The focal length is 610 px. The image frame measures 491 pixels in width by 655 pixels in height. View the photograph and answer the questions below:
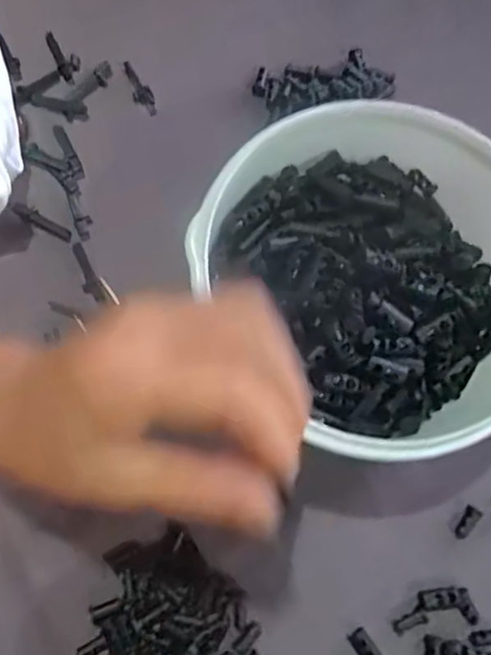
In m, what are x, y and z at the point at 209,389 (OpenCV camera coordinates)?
(-0.012, 0.019, 0.187)

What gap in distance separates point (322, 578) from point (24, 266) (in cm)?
23.3

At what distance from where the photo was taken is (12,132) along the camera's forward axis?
0.326 m

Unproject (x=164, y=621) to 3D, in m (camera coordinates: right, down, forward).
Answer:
(-0.042, 0.146, 0.294)

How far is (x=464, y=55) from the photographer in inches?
15.91

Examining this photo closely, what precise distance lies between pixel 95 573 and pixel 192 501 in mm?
134

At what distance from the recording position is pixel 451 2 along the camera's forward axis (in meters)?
0.411

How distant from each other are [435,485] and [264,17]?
0.295 meters

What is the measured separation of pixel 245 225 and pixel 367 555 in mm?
179

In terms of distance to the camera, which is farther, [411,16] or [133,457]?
[411,16]

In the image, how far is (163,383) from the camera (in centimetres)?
18.6

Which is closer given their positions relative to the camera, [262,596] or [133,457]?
[133,457]

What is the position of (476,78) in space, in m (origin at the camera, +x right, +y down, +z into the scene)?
(0.140, -0.154, 0.402)

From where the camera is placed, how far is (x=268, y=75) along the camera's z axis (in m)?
0.377

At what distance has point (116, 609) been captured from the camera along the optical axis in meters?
0.292

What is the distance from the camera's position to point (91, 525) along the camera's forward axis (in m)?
0.302

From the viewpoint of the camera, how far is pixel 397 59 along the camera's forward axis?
39.6 cm

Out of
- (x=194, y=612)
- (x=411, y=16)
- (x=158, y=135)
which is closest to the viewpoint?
(x=194, y=612)

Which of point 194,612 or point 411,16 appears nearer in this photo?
point 194,612

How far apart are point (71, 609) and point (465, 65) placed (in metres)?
0.392

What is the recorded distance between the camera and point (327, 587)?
31.2 centimetres

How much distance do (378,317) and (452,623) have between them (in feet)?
0.518

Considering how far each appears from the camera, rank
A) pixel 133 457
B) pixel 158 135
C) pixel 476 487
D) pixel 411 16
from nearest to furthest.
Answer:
pixel 133 457 < pixel 476 487 < pixel 158 135 < pixel 411 16
